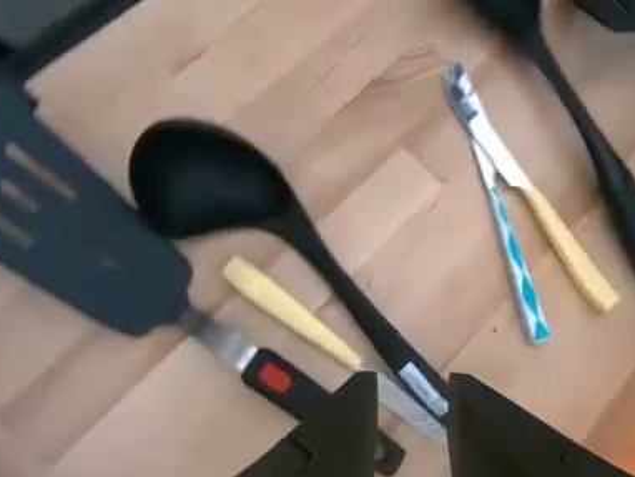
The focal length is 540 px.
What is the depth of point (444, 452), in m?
0.371
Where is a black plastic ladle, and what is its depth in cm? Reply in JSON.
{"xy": [210, 188], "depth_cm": 33.6}
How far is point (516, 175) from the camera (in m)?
0.412
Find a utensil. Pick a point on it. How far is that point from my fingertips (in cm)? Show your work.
Where the fingertips would meet: at (421, 395), depth ≈ 10.9 cm
Utensil: at (464, 100), depth ≈ 41.6 cm
Ahead = object depth - fingertip depth = 41.6 - 10.9 = 30.7 cm
Right of the fingertips ≈ 6.3 cm
Down from the fingertips ≈ -17.6 cm
Total distance = sqrt(ahead^2 + right^2 + down^2) = sqrt(30.7^2 + 6.3^2 + (-17.6)^2) = 35.9 cm
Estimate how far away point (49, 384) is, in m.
0.325
